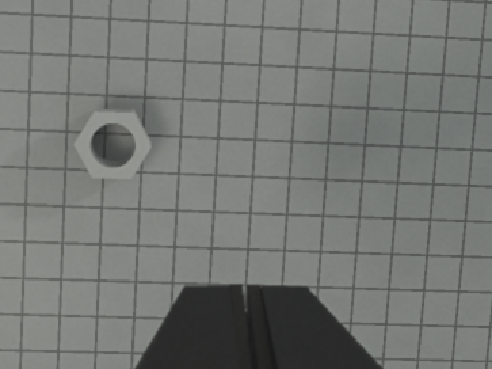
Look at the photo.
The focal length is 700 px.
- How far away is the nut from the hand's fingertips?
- Around 5.8 centimeters to the nut.
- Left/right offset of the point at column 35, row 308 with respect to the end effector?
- Probably 4.8 centimeters left.
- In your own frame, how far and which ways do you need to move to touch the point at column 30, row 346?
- The move is 5.0 centimeters left, 4.2 centimeters down and 4.3 centimeters forward.
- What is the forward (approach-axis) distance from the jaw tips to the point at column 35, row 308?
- Estimated 4.5 centimeters.
